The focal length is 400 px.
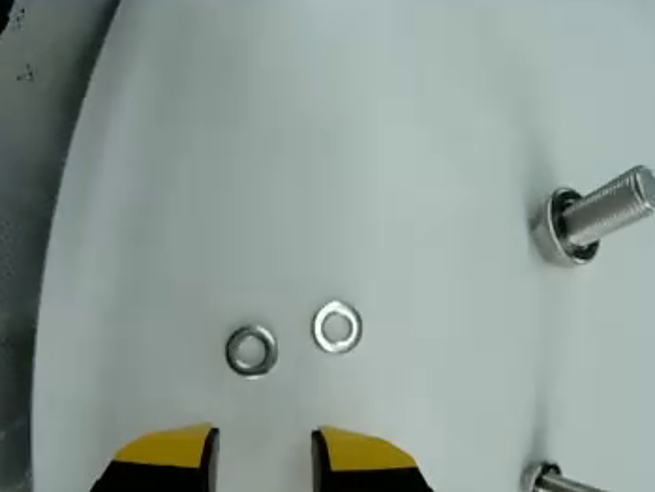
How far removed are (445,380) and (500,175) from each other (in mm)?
98

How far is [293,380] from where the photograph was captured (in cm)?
14.2

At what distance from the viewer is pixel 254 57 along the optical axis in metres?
0.18

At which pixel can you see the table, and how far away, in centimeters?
(385, 79), 18.4 centimeters

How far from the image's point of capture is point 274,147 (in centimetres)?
16.5

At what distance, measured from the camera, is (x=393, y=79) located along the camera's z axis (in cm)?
18.4

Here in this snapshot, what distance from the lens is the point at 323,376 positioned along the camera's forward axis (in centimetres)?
14.4

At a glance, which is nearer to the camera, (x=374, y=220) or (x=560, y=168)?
(x=374, y=220)

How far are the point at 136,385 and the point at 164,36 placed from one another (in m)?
0.17

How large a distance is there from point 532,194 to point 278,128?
0.416 ft

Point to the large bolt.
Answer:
(601, 213)

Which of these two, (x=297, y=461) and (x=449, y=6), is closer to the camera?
(x=297, y=461)

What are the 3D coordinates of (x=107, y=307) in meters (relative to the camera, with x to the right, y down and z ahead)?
(-0.085, 0.024, 0.138)

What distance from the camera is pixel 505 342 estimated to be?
15.8 centimetres

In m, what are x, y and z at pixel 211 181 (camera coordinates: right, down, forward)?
(-0.047, -0.027, 0.157)

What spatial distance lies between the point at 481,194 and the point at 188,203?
12.9cm

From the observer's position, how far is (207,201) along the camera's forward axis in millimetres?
155

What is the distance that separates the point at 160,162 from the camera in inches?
6.15

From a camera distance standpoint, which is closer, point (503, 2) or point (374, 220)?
point (374, 220)
